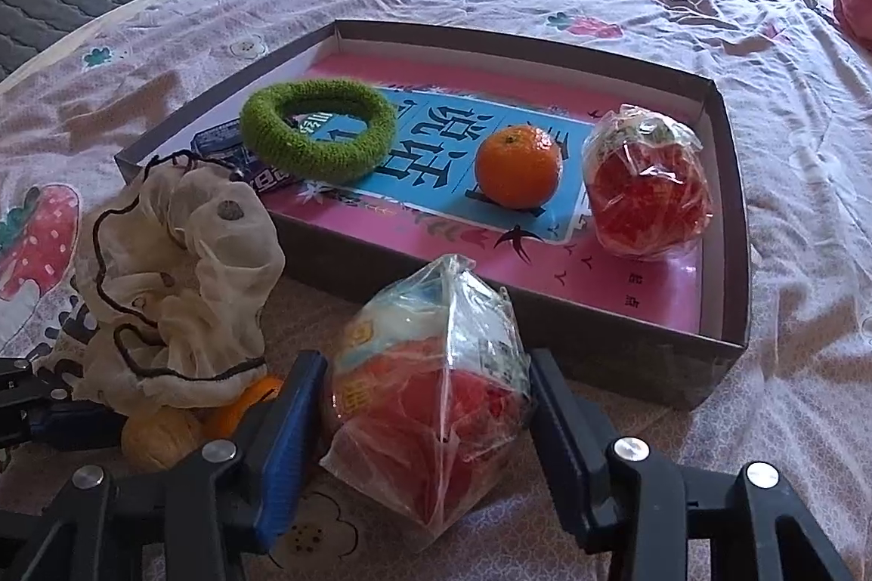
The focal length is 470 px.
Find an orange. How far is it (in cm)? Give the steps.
Pixel: (517, 167)
Endpoints: (474, 167), (562, 167)
Apparent span = 562 - 474 = 88 px
True span ≈ 3.9 cm
Distance = focal length × true span / apparent span = 470 × 3.9 / 88 = 20.8 cm
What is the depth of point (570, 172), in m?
0.229
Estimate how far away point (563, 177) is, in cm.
22.6
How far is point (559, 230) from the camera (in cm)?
19.7
